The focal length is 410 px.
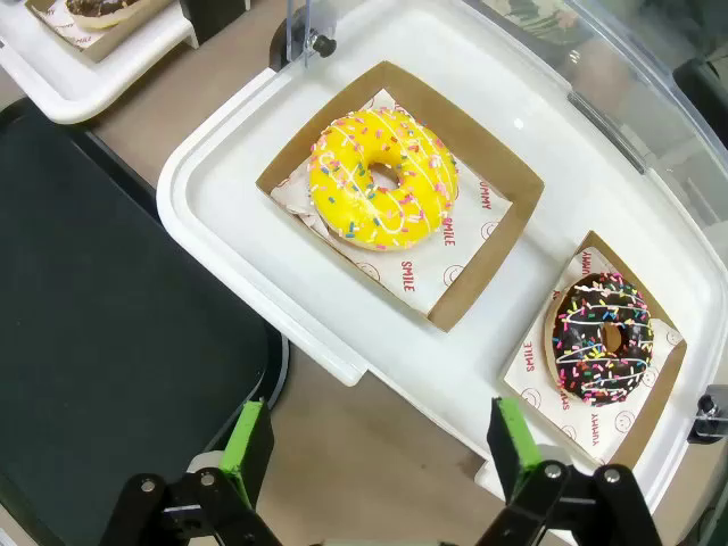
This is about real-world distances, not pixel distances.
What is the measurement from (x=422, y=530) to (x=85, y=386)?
245mm

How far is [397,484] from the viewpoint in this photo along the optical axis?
230 mm

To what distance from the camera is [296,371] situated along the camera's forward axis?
243mm

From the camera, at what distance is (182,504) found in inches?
3.42

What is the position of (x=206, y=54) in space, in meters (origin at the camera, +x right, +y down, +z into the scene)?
(-0.121, -0.186, 0.281)

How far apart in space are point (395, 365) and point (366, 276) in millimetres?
55

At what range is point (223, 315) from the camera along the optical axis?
0.250 meters

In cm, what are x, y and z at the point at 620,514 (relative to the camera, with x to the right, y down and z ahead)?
(6.0, 5.2, 7.1)

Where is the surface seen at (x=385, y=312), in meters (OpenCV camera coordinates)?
(0.016, 0.015, 0.243)

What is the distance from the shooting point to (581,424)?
22.4cm

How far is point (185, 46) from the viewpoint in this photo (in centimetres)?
28.4

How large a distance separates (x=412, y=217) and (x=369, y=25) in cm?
17.1

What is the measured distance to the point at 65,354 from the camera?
0.246 metres

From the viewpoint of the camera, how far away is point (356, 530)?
0.734 feet

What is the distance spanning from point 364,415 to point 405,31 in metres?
0.279

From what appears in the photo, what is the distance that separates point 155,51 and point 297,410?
285 millimetres

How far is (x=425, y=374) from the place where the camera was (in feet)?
0.775

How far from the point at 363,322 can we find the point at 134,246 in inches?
6.54
